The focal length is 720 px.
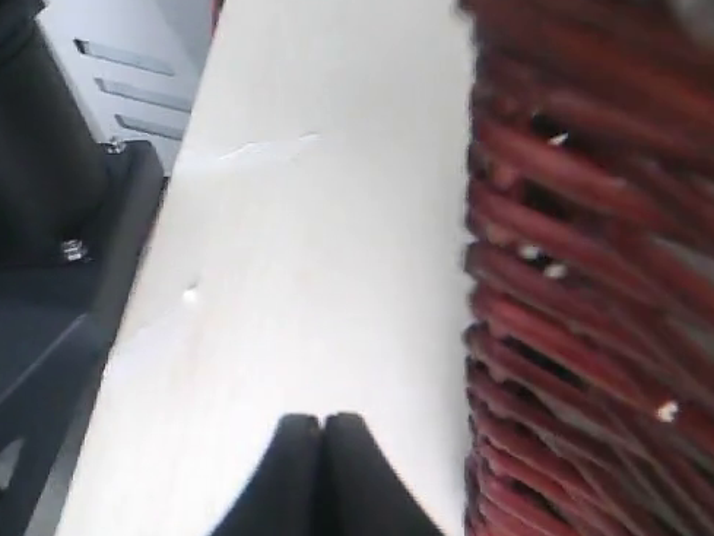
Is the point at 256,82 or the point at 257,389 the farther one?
the point at 256,82

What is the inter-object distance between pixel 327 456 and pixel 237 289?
0.725 feet

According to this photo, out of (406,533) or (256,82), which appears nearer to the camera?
(406,533)

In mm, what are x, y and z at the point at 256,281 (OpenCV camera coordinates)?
(-45, 6, 316)

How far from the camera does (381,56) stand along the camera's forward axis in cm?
41.2

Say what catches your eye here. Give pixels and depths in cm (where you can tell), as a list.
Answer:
- dark red wicker basket (615, 310)
- cream table (294, 234): 33.2 cm

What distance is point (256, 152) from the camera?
1.216ft

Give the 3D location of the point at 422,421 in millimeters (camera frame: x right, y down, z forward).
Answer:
(24, 55, 262)

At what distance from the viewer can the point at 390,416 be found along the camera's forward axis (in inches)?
10.41

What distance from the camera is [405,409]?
266 mm

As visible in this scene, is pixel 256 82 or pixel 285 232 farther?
pixel 256 82

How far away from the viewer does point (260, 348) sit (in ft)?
0.962

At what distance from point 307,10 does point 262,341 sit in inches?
9.71

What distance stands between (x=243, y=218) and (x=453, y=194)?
10.0cm

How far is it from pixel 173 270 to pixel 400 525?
0.853 feet

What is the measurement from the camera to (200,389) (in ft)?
0.933

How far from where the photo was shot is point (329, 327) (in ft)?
0.960

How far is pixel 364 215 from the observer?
1.094 ft
